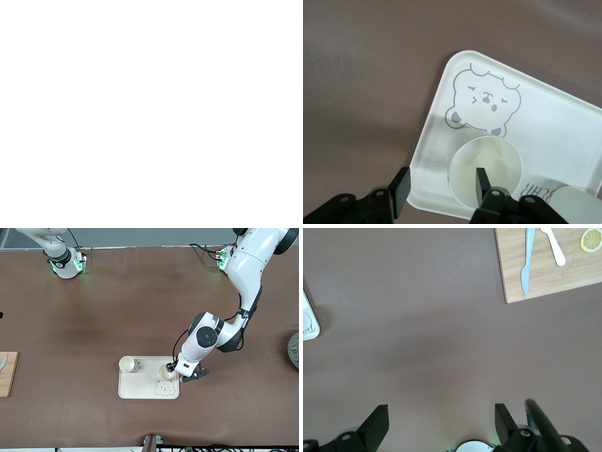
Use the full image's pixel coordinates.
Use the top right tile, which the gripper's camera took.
The cup located at (490, 163): left or right of the hand?
(A) left (B) right
B
Is the cup located at (490, 163) still farther away than 5 inches along the line the tool tip is pointing?
(A) Yes (B) No
B
